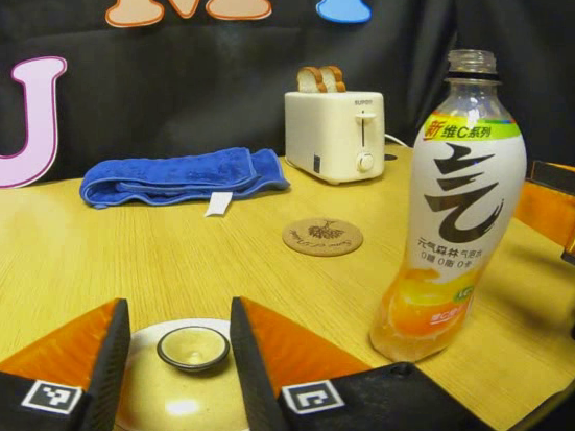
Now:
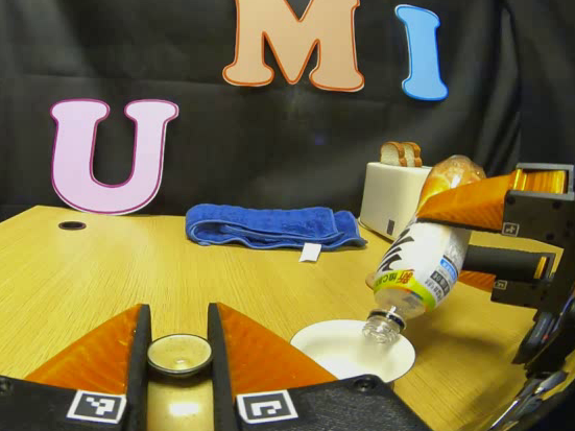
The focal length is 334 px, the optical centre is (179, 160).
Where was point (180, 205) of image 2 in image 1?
[83, 165]
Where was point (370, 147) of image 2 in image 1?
[286, 76]
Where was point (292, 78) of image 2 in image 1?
[186, 12]
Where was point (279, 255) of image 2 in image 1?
[182, 210]
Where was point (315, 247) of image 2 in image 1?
[225, 197]
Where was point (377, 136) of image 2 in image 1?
[293, 63]
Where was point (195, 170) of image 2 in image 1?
[94, 125]
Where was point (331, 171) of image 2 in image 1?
[246, 106]
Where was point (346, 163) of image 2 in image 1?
[262, 95]
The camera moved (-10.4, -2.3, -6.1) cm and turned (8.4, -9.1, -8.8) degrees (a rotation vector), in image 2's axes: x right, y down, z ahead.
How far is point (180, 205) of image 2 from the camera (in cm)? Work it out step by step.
In image 1: (83, 165)
Lens distortion: too large to triangulate
Depth ≈ 81.2 cm
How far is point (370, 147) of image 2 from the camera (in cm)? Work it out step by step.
In image 1: (286, 76)
Lens distortion: too large to triangulate
Depth ≈ 78.1 cm
